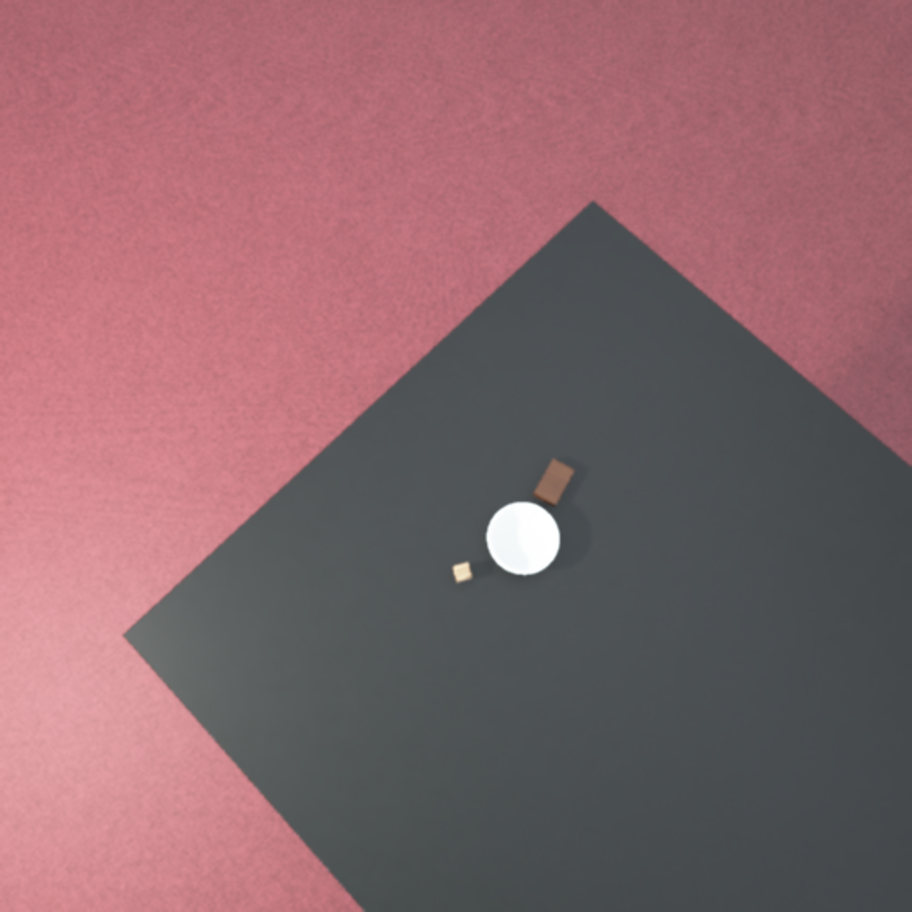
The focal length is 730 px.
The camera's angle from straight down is 15 deg.
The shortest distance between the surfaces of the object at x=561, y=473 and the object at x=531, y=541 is 20 mm.
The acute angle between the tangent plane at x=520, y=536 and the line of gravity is 90 deg.
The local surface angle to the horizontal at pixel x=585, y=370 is 0 deg.
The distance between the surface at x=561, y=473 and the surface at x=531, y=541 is 97 mm.
